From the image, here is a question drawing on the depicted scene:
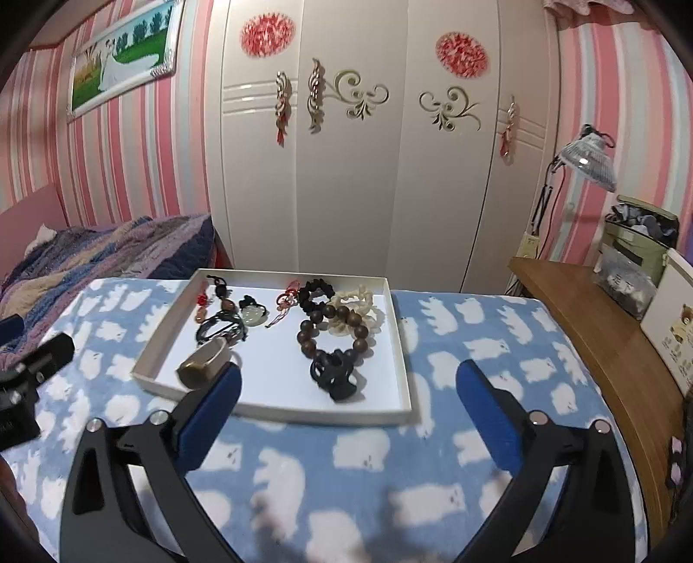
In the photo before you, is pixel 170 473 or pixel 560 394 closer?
pixel 170 473

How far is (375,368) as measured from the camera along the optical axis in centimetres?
32.5

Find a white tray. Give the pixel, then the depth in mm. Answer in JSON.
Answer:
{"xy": [401, 359], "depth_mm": 305}

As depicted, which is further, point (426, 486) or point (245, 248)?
point (245, 248)

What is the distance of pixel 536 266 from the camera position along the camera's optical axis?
0.607m

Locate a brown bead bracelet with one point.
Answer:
(334, 331)

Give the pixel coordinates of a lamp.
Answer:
[585, 158]

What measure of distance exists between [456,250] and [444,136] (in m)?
0.524

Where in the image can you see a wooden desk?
(598, 329)

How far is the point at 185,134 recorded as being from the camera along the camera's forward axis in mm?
1319

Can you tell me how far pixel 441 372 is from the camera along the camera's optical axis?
1.046ft

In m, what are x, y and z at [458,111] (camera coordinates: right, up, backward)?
(0.446, 0.691, -0.829)

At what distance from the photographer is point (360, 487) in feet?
0.656

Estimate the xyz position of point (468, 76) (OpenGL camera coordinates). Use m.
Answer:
(0.487, 0.834, -0.735)

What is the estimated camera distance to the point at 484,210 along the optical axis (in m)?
1.052

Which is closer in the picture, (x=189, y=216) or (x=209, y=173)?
(x=209, y=173)

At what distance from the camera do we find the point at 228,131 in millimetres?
863

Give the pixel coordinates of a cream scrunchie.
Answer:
[357, 303]

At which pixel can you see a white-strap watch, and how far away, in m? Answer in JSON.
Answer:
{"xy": [204, 361], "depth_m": 0.268}

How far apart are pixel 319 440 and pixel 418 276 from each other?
109.5cm

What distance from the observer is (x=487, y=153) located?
91.3 centimetres

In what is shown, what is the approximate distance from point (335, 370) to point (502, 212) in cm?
115.0

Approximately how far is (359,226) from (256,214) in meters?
0.444
